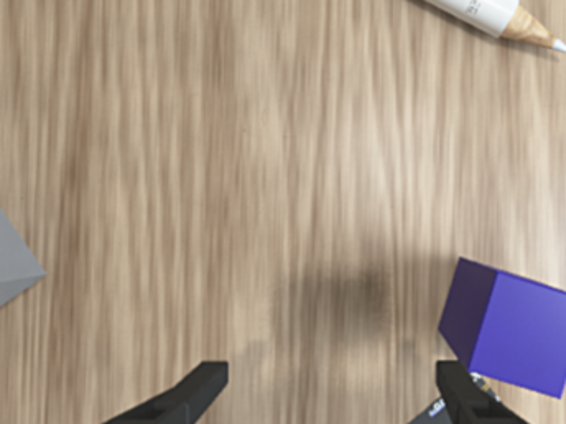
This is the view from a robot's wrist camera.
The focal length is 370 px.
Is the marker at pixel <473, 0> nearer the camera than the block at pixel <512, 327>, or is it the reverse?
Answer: the block
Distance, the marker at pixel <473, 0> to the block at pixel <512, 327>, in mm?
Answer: 151 millimetres
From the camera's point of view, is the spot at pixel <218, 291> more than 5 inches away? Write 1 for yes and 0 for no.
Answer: 1
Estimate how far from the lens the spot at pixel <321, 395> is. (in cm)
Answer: 19.0 centimetres
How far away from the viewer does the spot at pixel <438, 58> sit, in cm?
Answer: 18.0 centimetres
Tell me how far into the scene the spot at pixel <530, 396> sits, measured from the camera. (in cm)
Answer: 16.5 centimetres
